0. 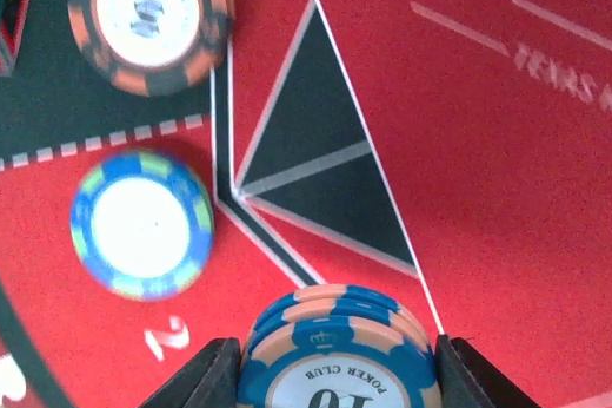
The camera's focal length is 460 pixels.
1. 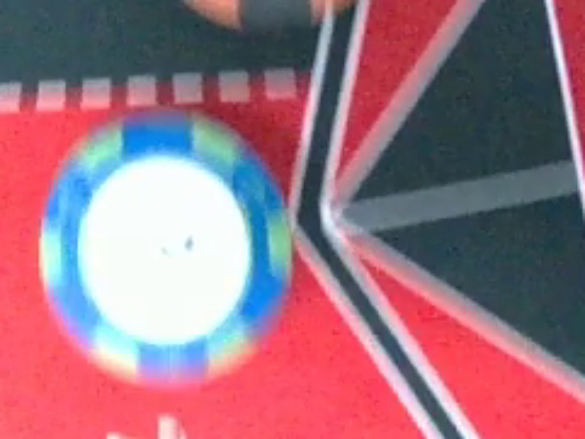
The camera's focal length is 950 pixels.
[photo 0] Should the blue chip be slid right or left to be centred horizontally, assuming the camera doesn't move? Right.
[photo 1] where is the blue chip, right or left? Left.
